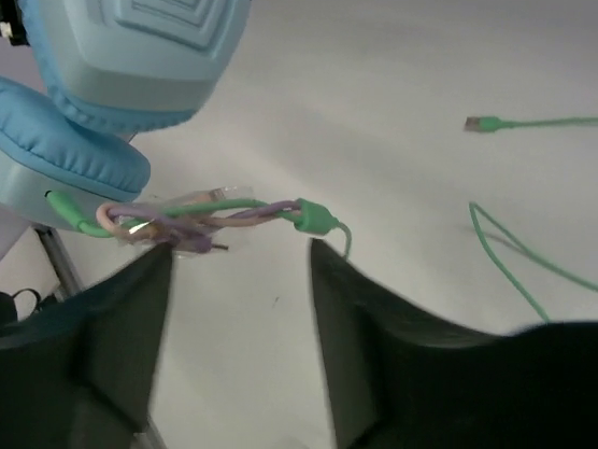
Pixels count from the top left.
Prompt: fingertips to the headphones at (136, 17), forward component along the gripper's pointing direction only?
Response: Roughly 68 mm.

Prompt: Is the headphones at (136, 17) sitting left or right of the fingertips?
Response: Left.

